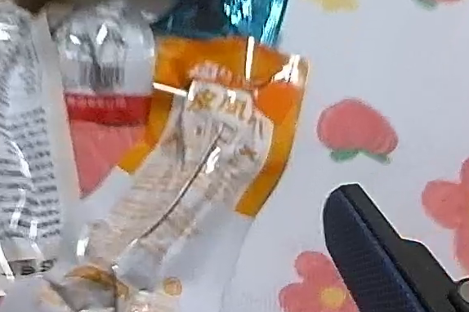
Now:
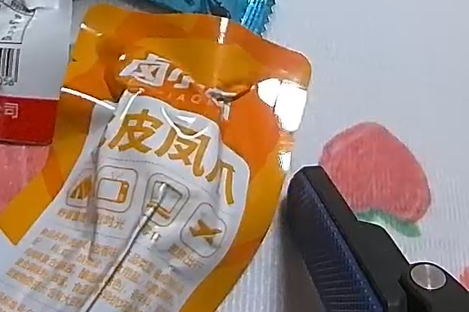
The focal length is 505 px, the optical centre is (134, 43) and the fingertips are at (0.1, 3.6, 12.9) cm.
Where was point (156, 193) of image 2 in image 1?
[218, 129]
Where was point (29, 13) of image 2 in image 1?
[126, 45]
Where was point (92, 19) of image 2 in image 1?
[165, 47]
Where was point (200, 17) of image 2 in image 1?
[234, 41]
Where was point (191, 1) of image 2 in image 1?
[227, 33]
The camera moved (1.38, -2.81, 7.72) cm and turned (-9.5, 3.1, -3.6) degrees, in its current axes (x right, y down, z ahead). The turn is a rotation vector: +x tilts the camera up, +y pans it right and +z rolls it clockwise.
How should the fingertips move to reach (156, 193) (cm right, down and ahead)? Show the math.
Same point in image 1: (218, 129)
Lens distortion: small
Without the rotation = (218, 129) rotated by (9.5, -3.1, 3.6) degrees = (186, 48)
Disparity in y = 48 - 193 = -145 px
Pixels from centre = 48 - 43 = 5 px
Depth = (focal length · move down - pixels from centre · move ahead) / disparity = (505 · (-2.81) - 5 · 7.72) / (-145) = (-1419.05 - 38.6) / (-145) = -1457.65 / (-145) = 10.1 cm
Right of the camera = (x - centre x) · depth / focal length = (156 - 134) · 10.1 / 505 = 0.4 cm
Down from the camera = (y - centre y) · depth / focal length = (193 - 43) · 10.1 / 505 = 3.0 cm
Offset = (right, down, depth) - fingertips = (0.4, 3.0, 10.1) - (0.1, 3.6, 12.9) = (0.3, -0.6, -2.8) cm
If I closed now, would that point be between the fingertips? maybe
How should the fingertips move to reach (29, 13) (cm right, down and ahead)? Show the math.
Same point in image 1: (126, 45)
Lens distortion: small
Without the rotation = (126, 45) rotated by (9.5, -3.1, 3.6) degrees = (101, -41)
Disparity in x = 101 - 29 = 72 px
Pixels from centre = 101 - 134 = -33 px
Depth = (focal length · move right - pixels from centre · move ahead) / disparity = (505 · 1.38 - (-33) · 7.72) / 72 = (696.9 - (-254.76)) / 72 = 951.66 / 72 = 13.2 cm
Right of the camera = (x - centre x) · depth / focal length = (29 - 134) · 13.2 / 505 = -2.7 cm
Down from the camera = (y - centre y) · depth / focal length = (13 - 43) · 13.2 / 505 = -0.8 cm
Offset = (right, down, depth) - fingertips = (-2.7, -0.8, 13.2) - (0.1, 3.6, 12.9) = (-2.8, -4.4, 0.3) cm
If I closed now, would that point be between the fingertips? no
